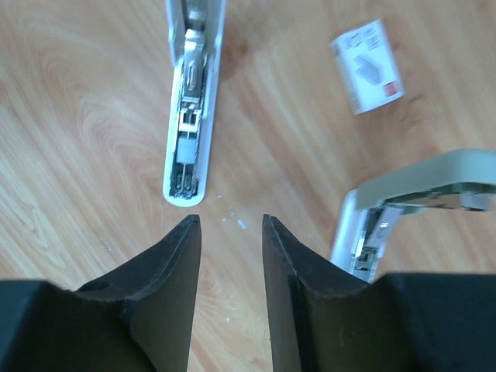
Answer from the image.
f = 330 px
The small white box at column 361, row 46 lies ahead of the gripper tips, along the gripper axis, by 5 in.
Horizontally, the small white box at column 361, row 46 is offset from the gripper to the right.
